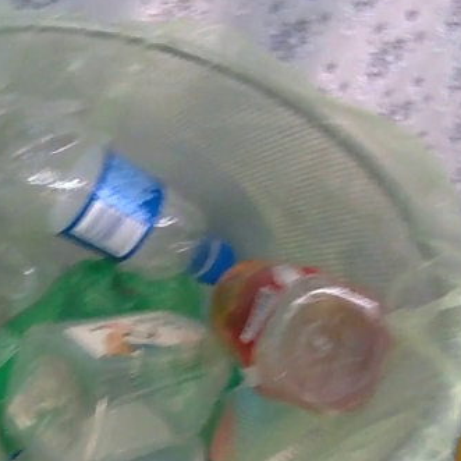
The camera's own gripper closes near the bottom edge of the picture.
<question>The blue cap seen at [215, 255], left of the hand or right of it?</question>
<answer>right</answer>
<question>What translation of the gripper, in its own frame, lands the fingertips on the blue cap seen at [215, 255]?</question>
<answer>Right 24mm, down 83mm, forward 247mm</answer>
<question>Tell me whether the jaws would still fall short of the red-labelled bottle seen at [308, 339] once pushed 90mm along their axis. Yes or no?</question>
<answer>Yes</answer>
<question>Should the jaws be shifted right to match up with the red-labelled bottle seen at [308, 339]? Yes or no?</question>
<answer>Yes</answer>
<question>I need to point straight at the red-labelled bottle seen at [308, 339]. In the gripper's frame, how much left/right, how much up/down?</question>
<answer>Right 54mm, down 58mm</answer>
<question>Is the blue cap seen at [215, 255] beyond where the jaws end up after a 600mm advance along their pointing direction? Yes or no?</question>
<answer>No</answer>
